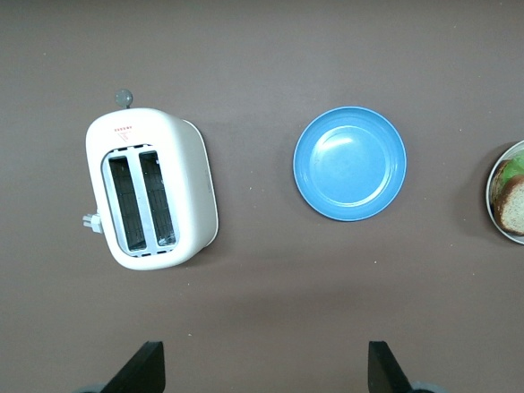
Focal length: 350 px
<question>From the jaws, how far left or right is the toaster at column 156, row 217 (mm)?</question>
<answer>177 mm to the left</answer>
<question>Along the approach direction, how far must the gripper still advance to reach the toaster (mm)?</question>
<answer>326 mm</answer>
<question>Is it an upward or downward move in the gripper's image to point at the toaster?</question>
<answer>up</answer>
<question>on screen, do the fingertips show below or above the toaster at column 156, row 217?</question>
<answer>below</answer>
